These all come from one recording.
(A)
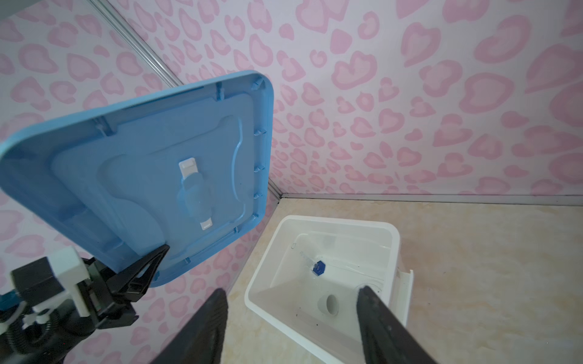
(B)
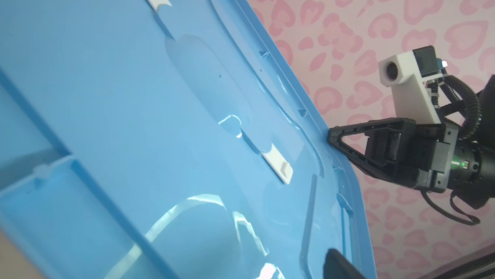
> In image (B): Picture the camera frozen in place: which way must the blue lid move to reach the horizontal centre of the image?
right
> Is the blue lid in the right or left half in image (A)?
left
